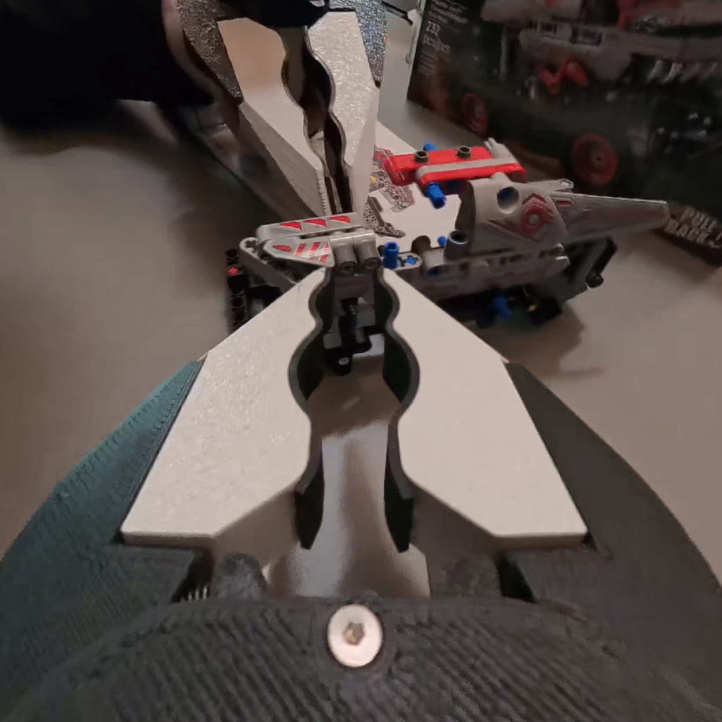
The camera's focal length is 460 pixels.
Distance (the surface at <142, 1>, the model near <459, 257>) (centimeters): 24
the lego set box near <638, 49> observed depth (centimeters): 25
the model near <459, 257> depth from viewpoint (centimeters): 16
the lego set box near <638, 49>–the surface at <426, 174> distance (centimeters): 20
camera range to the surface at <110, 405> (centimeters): 19
